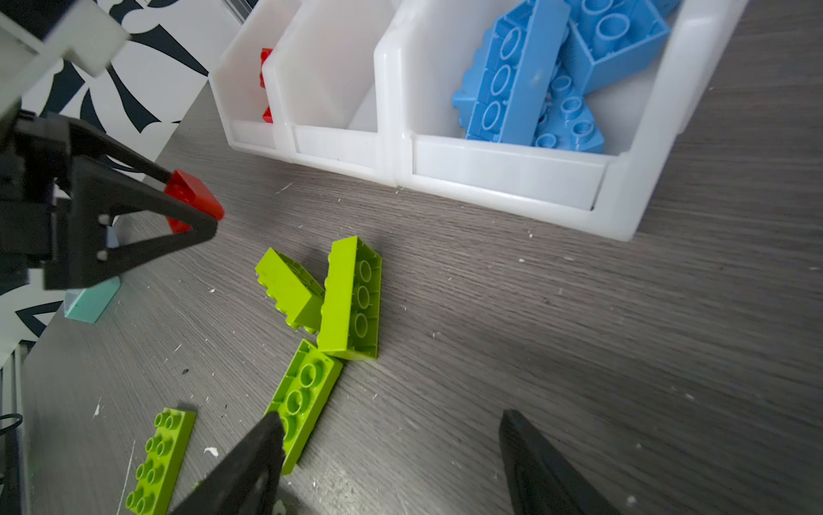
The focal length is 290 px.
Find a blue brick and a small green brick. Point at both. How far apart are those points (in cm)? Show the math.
Blue brick: at (618, 31), depth ≈ 13.7 cm
Small green brick: at (347, 338), depth ≈ 15.0 cm
Difference in the image plane ≈ 19.1 cm
Depth difference = 15.0 - 13.7 = 1.3 cm
Straight-line distance = √(difference in the image plane² + depth difference²) = √(19.1² + 1.3²) = 19.1 cm
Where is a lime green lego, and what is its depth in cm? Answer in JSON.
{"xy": [150, 498], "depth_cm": 20.3}
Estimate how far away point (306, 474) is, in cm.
16.5
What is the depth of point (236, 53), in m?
0.295
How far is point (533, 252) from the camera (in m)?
0.153
